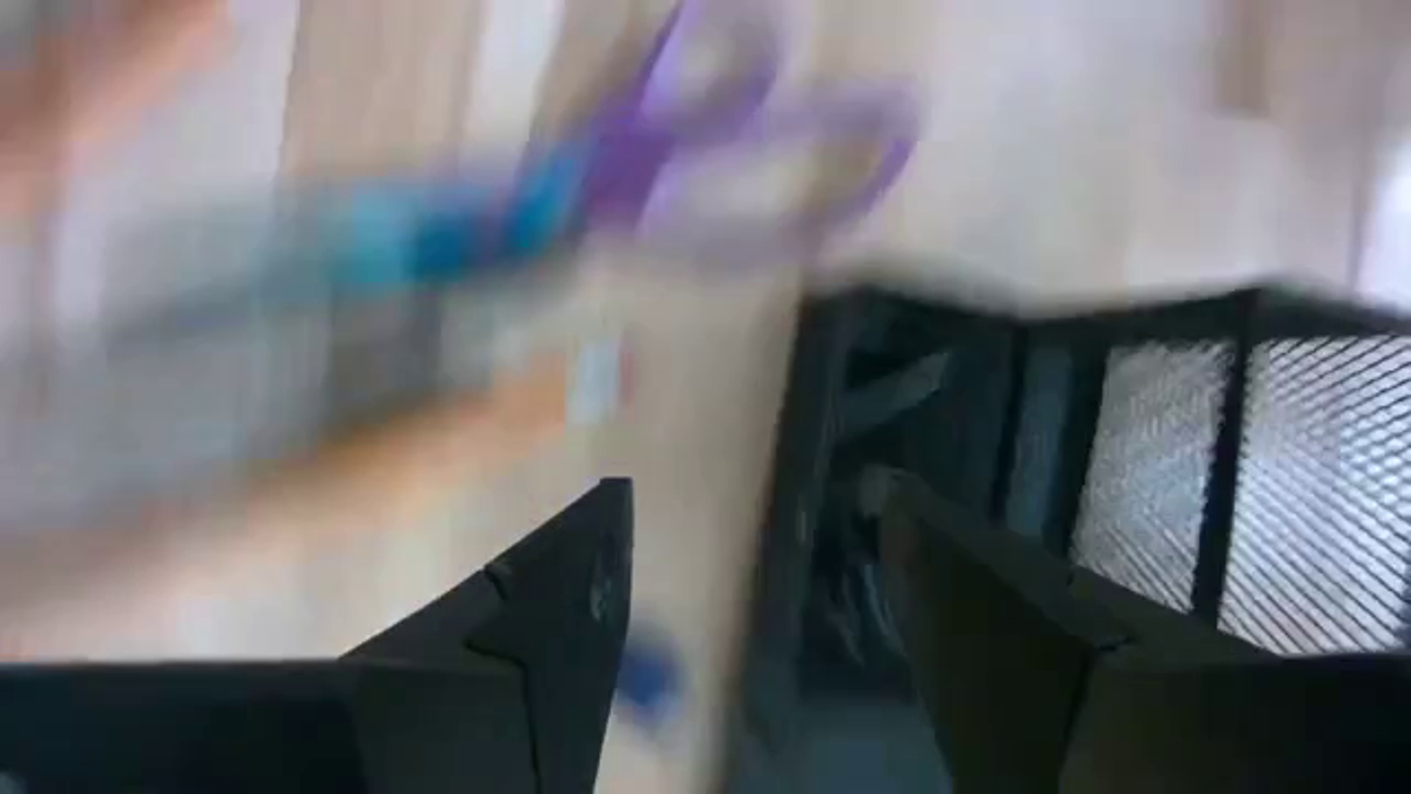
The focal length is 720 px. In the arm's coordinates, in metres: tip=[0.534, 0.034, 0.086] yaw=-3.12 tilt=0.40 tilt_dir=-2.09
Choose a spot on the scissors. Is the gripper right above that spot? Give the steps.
Scissors: pixel (596, 184)
Going straight down, the gripper lands at: (670, 456)
Offset right in the picture ~ -0.021 m
Offset up in the picture ~ 0.070 m
Picture right, in the arm's axes = (cos(yaw), sin(yaw)) = (cos(-3.12), sin(-3.12)) = (-1.000, -0.022)
Picture up, in the arm's axes = (-sin(yaw), cos(yaw)) = (0.022, -1.000)
Move = offset right * picture right + offset up * picture up = -0.021 * (-1.000, -0.022) + 0.070 * (0.022, -1.000) = (0.023, -0.070) m
Target = tip + move = (0.534, 0.034) + (0.023, -0.070) = (0.557, -0.036) m
Distance to move = sqrt(0.023**2 + (-0.070)**2) = 0.074 m
Lined up (within 0.02 m)? 0.074 >= 0.02, so no
